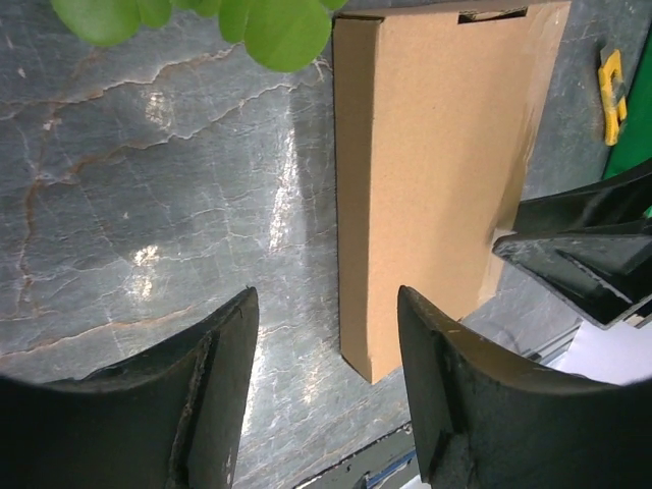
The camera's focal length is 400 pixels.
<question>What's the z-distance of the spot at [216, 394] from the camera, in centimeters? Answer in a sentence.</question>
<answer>From the viewpoint of this photo, the spot at [216, 394] is 9.5 centimeters away.</answer>
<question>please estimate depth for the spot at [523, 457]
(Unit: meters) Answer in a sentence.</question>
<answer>Looking through the camera, the spot at [523, 457] is about 0.058 meters away.</answer>
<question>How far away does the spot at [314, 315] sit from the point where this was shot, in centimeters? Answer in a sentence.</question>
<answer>From where the picture was taken, the spot at [314, 315] is about 23.4 centimeters away.</answer>
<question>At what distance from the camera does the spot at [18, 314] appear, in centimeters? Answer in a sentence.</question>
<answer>Seen from the camera, the spot at [18, 314] lies at a depth of 13.3 centimeters.</answer>
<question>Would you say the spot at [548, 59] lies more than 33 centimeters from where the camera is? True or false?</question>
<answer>false</answer>
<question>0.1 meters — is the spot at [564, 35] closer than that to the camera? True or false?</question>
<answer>false</answer>
